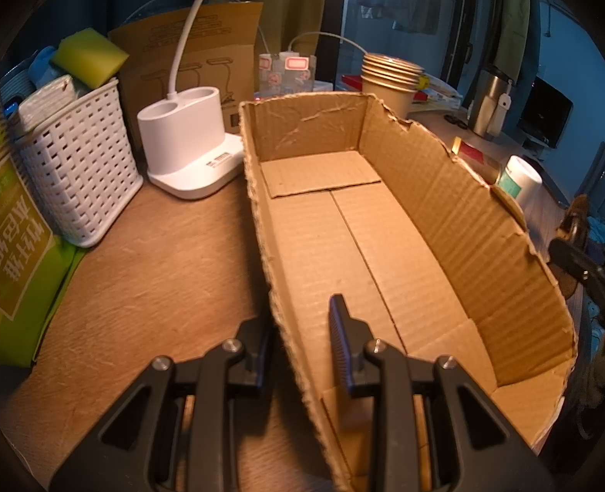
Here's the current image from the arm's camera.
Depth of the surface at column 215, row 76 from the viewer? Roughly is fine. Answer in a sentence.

I'd estimate 20 cm.

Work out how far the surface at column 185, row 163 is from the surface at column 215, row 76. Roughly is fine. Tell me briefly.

Around 11 cm, point to point.

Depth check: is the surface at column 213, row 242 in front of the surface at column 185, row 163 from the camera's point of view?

yes

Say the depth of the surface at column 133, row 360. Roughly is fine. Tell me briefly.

Approximately 10 cm.

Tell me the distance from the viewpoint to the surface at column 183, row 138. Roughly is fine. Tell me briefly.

Looks like 18 cm.

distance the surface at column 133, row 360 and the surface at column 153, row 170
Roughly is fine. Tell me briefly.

Close to 17 cm.

